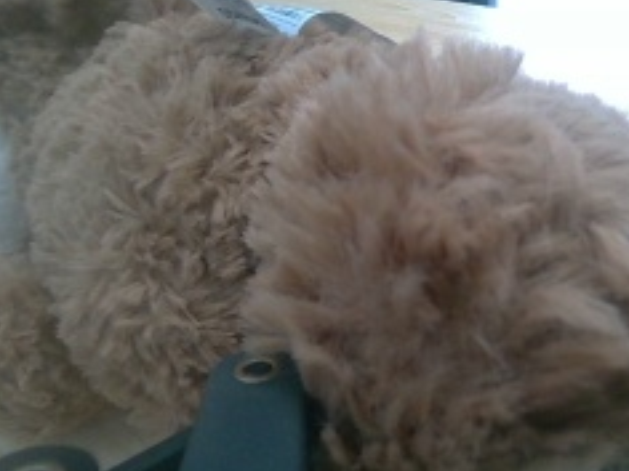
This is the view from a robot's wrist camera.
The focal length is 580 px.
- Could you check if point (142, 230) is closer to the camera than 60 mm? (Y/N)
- N
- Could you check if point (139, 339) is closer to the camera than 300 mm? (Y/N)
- Y
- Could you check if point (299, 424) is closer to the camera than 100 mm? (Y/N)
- Y
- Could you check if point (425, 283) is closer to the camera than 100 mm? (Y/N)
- Y
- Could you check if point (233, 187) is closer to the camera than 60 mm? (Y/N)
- N
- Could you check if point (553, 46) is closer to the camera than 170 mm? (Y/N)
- N
